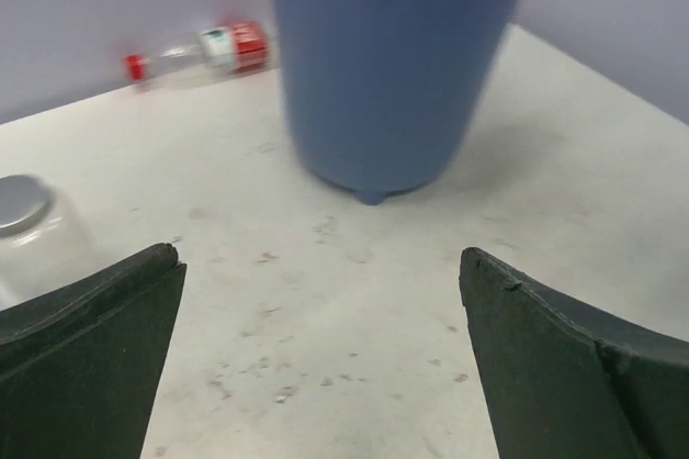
The jar @ 31,239 lies ahead of the gripper tips, along the gripper axis, by 0.11 m.
The side-to-side move that centers the gripper on the cap @ 12,203 is 0.23 m to the left.
Relative to the jaws, the side-to-side position of the jar @ 31,239 is 0.22 m to the left.
The fingertips would come level with the cap @ 12,203 after a forward move of 0.13 m.
